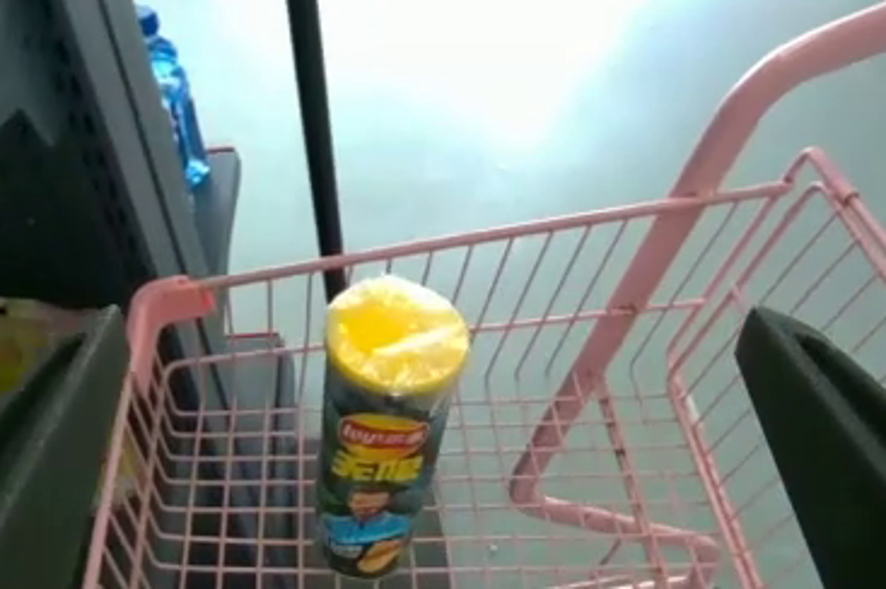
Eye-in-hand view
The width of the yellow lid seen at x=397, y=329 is 2.4 in.
